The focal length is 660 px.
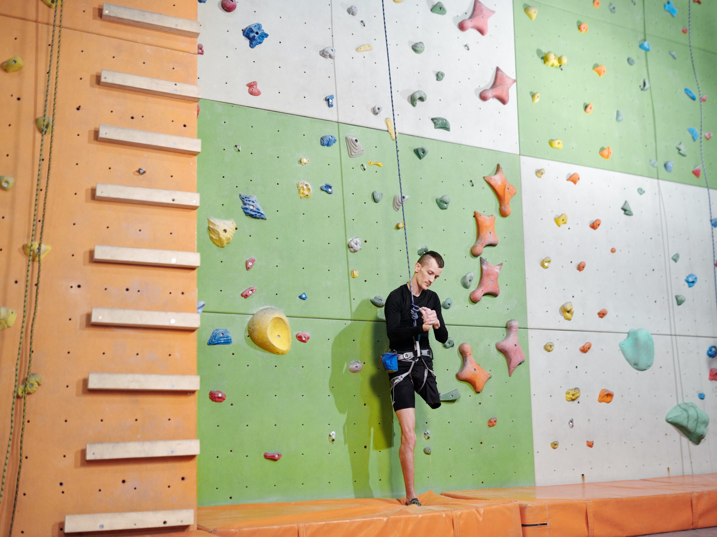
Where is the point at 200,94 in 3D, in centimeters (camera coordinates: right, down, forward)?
(-71, -79, 300)

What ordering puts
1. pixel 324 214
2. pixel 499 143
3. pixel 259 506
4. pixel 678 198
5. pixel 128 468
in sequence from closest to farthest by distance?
pixel 128 468, pixel 259 506, pixel 324 214, pixel 499 143, pixel 678 198

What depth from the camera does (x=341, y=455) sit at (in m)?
3.78

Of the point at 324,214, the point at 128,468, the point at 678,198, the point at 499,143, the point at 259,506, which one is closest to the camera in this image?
the point at 128,468

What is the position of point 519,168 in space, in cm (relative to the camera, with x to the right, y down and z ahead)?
(118, -73, 484)

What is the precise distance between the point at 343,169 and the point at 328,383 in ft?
4.32

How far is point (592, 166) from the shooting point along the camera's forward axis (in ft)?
17.1

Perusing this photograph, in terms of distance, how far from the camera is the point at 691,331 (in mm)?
5460

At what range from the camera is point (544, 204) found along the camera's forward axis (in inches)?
193

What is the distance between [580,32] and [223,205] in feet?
11.2

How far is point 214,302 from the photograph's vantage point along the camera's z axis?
3.59 meters

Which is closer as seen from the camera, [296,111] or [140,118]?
[140,118]

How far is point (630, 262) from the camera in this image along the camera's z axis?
5.26 m

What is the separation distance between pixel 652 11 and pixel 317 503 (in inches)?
199

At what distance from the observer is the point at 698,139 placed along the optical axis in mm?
5870

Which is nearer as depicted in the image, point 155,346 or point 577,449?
point 155,346

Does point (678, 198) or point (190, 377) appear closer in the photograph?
point (190, 377)

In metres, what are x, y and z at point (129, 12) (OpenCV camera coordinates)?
(-0.94, -1.06, 2.74)

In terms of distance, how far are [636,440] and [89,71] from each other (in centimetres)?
444

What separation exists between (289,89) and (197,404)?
1967mm

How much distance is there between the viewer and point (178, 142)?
2.73 m

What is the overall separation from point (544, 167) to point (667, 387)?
2.02 meters

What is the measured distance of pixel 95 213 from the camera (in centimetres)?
259
